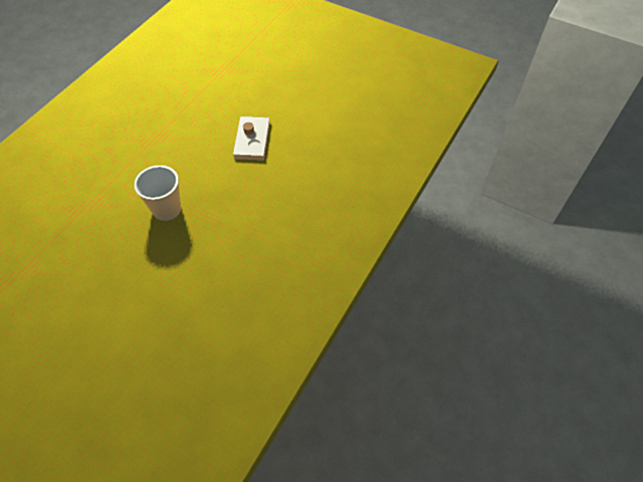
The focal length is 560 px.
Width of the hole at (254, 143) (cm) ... 2.5 cm
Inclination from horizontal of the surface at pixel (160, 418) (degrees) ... 0°
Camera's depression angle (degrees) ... 57°
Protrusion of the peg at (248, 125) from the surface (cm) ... 1.5 cm
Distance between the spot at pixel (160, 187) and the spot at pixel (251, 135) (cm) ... 21.0 cm
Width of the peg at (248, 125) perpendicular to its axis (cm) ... 2.1 cm
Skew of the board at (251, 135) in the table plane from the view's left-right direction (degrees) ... 87°
